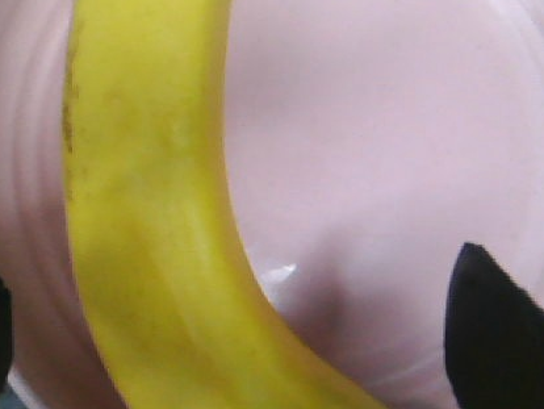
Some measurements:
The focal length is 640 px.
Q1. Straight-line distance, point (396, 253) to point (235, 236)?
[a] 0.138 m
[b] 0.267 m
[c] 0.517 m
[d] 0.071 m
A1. d

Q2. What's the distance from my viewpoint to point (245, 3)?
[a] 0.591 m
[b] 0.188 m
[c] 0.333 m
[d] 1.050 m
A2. b

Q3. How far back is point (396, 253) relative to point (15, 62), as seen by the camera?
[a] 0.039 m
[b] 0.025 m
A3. b

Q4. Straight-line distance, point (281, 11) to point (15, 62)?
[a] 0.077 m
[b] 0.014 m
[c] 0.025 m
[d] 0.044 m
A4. a

